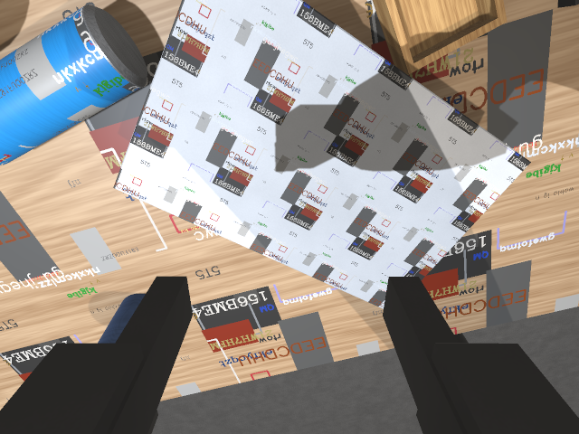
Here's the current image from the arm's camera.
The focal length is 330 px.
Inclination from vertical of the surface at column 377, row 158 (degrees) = 90
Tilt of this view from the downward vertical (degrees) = 27
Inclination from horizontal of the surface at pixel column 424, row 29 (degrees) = 0
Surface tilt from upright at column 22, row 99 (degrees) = 85
